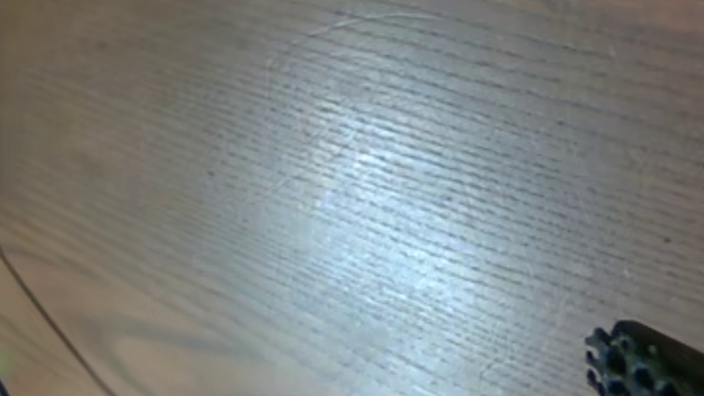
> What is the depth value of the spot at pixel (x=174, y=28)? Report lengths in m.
0.227
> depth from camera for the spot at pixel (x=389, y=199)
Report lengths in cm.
23.1
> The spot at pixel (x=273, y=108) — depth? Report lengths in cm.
22.9
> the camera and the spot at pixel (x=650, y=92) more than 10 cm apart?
yes
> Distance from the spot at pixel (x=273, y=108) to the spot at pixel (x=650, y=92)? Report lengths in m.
0.118
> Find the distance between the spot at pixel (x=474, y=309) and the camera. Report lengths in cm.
24.0
